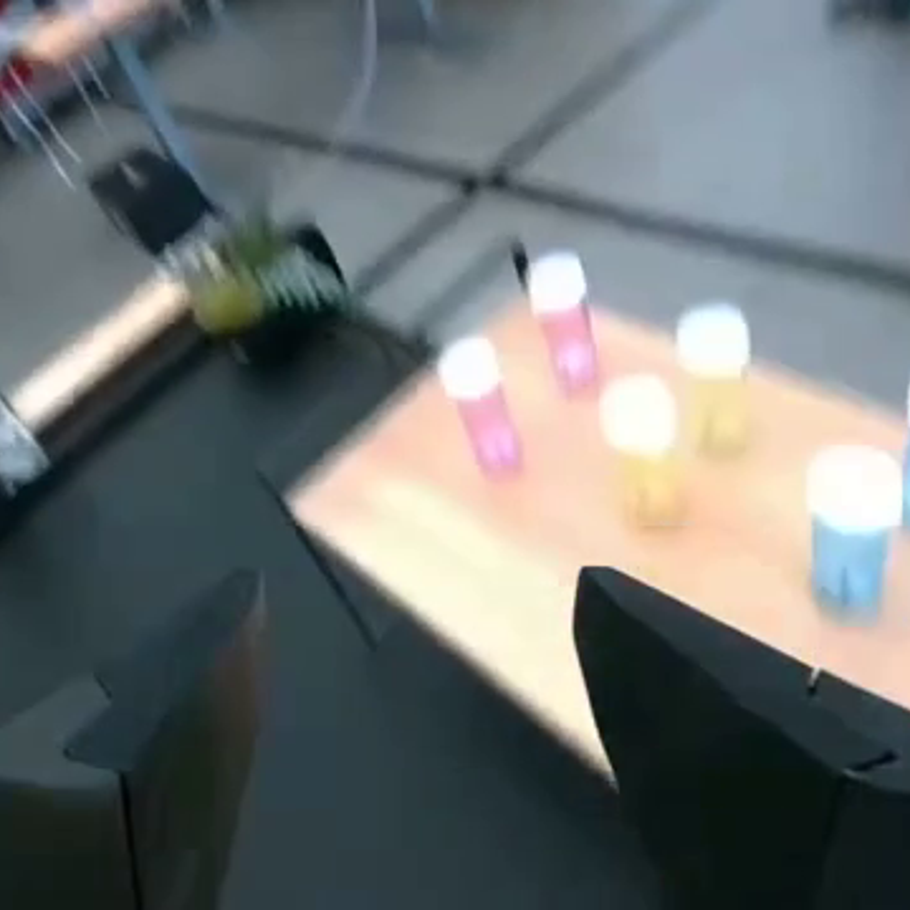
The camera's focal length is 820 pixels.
axial distance tip to the white ribbed cap at (557,281) ... 30 cm
lens-to-white bottle cap at (635,400) distance ... 33 cm
the white bottle cap at (635,400) lateral position vs fingertips ... 11 cm right
the white ribbed cap at (557,281) side relative to gripper (left/right) ... right
